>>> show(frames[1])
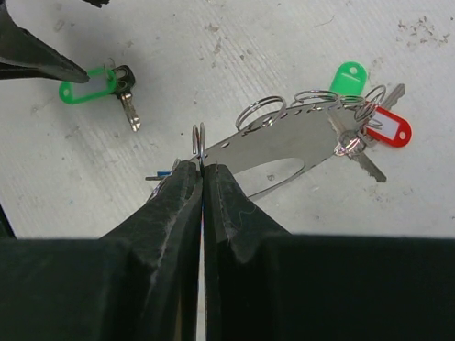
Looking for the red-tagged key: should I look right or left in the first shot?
right

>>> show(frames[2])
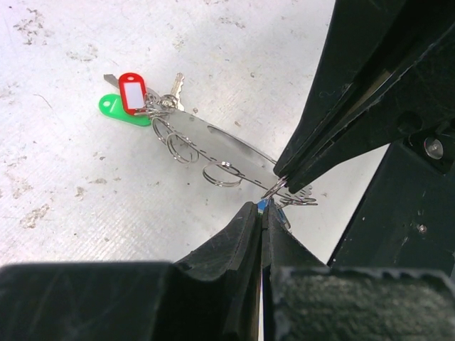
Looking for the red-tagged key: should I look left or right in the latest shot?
left

